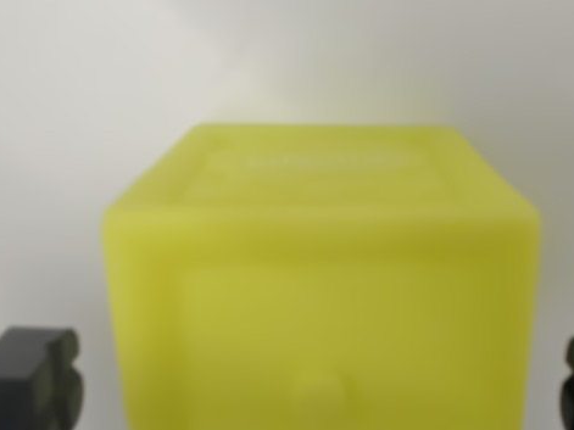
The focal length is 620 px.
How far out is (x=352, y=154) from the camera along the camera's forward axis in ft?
0.35

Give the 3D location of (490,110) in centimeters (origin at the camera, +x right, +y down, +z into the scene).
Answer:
(4.2, -2.2, 12.4)

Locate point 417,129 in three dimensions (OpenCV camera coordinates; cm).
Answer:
(2.7, -1.7, 12.4)

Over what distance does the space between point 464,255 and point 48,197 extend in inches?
3.74

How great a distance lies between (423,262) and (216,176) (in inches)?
1.35

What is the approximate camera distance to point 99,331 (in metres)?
0.15

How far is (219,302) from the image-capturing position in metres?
0.08

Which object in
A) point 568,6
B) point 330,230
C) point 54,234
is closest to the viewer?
point 330,230

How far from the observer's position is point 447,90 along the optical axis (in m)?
0.12

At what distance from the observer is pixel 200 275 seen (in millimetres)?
82

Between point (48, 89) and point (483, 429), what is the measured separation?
0.341 ft

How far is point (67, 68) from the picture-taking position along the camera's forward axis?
5.04 inches

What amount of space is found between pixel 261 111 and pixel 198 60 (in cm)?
1.6

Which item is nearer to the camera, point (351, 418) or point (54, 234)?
point (351, 418)

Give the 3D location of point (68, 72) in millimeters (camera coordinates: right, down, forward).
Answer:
(-44, -29, 128)

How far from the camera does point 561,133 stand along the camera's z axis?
124mm

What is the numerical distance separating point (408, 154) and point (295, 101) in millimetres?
30

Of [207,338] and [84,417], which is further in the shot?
[84,417]

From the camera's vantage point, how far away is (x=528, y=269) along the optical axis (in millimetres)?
78

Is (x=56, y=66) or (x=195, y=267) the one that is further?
(x=56, y=66)

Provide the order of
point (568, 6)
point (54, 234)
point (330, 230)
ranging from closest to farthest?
1. point (330, 230)
2. point (568, 6)
3. point (54, 234)

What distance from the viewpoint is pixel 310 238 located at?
79mm

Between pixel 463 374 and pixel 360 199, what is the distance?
0.03 metres
